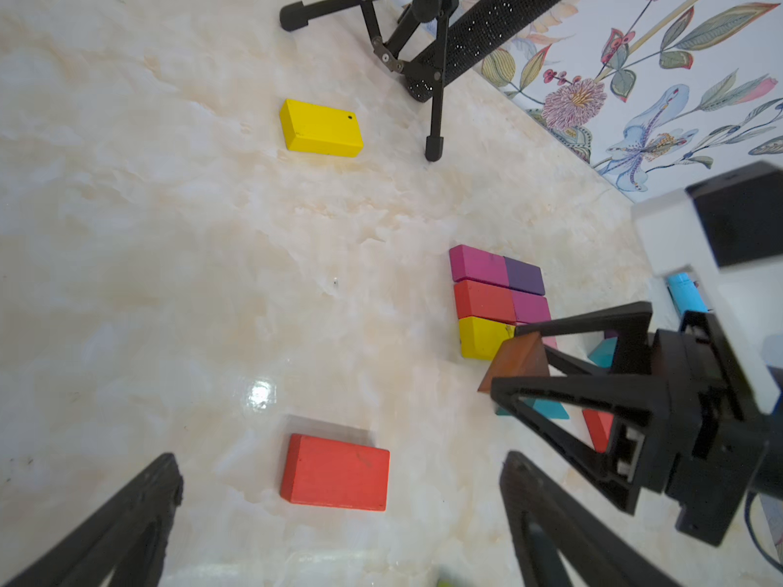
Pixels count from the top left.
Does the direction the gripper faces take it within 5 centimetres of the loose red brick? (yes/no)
no
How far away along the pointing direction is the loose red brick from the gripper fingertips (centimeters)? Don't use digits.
five centimetres
